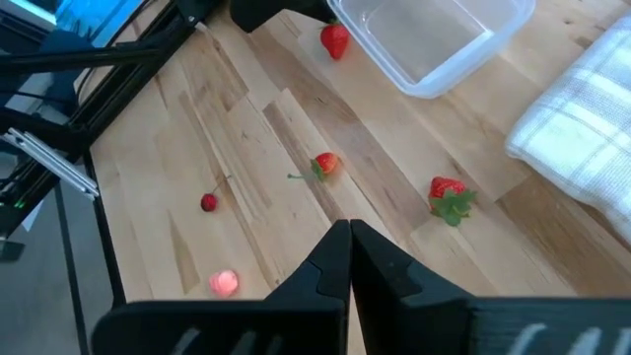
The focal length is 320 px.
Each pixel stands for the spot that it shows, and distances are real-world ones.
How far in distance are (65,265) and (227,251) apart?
217.6cm

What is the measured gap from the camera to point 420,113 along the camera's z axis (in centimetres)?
31.4

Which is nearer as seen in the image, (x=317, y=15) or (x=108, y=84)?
(x=317, y=15)

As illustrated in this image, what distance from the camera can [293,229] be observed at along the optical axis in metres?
0.35

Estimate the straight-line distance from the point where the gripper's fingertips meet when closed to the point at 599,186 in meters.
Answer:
0.20

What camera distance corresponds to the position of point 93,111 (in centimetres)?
56.1

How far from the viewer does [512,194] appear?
0.868 ft

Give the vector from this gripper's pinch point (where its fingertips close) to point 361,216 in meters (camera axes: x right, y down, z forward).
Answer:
(0.027, 0.019, 0.209)

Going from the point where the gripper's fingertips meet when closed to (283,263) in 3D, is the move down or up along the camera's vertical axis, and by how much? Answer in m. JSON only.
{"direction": "down", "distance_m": 0.074}

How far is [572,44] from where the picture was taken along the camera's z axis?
0.879ft

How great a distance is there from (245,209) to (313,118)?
5.32 inches

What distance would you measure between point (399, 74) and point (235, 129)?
0.22 metres

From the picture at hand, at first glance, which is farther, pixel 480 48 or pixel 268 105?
pixel 268 105

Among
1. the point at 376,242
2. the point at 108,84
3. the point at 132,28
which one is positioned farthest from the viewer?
the point at 132,28

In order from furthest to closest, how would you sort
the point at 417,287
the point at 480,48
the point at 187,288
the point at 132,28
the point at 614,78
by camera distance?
the point at 132,28 → the point at 187,288 → the point at 480,48 → the point at 614,78 → the point at 417,287

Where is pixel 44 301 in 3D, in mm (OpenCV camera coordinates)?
(-1757, 772, 1993)

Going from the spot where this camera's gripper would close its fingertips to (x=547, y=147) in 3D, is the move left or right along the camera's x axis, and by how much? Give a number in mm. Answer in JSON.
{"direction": "right", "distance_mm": 149}

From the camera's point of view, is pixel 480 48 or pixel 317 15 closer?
pixel 480 48

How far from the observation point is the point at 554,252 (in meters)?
0.24

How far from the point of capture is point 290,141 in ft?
1.23

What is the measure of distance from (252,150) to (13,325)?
9.044 ft

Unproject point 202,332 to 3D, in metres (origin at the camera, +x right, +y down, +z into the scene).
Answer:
(-0.014, 0.017, 0.035)

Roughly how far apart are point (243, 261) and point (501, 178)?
28.0 cm

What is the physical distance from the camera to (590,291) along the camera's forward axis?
23.0cm

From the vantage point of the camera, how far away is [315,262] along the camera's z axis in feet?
0.24

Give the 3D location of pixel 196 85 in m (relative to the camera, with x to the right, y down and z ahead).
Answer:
(-0.189, -0.139, 0.474)

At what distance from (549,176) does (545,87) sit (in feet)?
0.30
